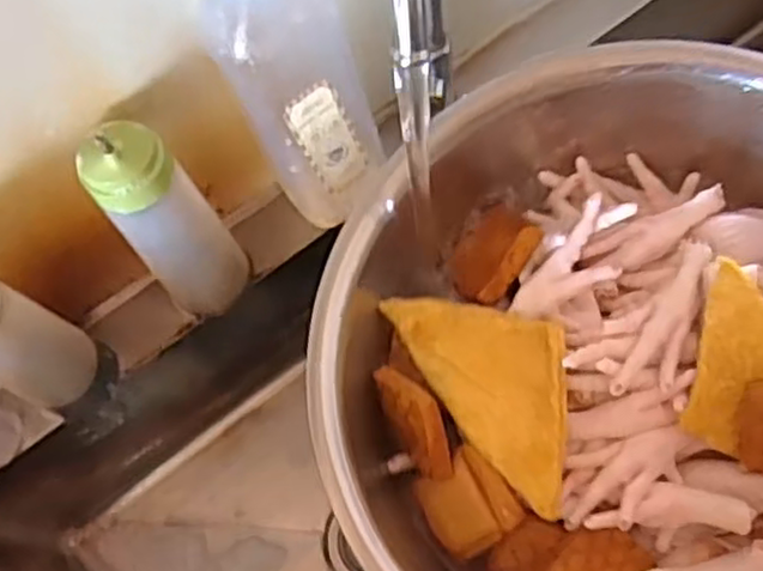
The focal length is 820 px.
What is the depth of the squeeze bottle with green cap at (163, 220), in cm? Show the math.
Endpoints: (94, 129), (229, 306)
Actual size ≈ 15.9 cm
Apparent size = √((229 − 94)² + (306 − 129)²) = 223 px
Depth = focal length × actual size ÷ apparent size = 820 × 15.9 ÷ 223 = 58.5 cm
